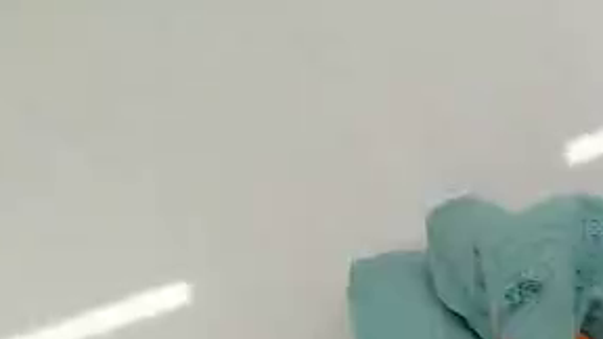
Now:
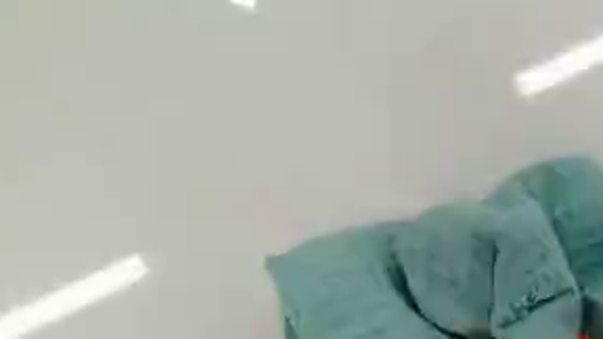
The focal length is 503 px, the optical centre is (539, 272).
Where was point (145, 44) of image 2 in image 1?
[383, 214]
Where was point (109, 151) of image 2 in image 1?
[346, 306]
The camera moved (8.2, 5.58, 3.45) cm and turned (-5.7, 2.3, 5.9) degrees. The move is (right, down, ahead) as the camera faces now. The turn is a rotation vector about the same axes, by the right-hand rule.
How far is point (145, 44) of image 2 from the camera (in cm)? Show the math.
Same point in image 1: (383, 214)
Lens distortion: small
Corrected for the turn = (383, 214) rotated by (5.7, -2.3, -5.9) degrees = (350, 179)
Shift in x = 350 − 145 = 205 px
Pixels from centre = 350 − 539 = -189 px
Depth = (focal length × move right − pixels from centre × move ahead) ÷ shift = (503 × 8.2 − (-189) × 3.45) ÷ 205 = (4124.6 − (-652.05)) ÷ 205 = 4776.65 ÷ 205 = 23.3 cm
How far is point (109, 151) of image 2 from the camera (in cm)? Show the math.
Same point in image 1: (346, 306)
Lens distortion: small
Corrected for the turn = (346, 306) rotated by (5.7, -2.3, -5.9) degrees = (325, 277)
Shift in x = 325 − 109 = 216 px
Pixels from centre = 325 − 539 = -214 px
Depth = (focal length × move right − pixels from centre × move ahead) ÷ shift = (503 × 8.2 − (-214) × 3.45) ÷ 216 = (4124.6 − (-738.3)) ÷ 216 = 4862.9 ÷ 216 = 22.5 cm
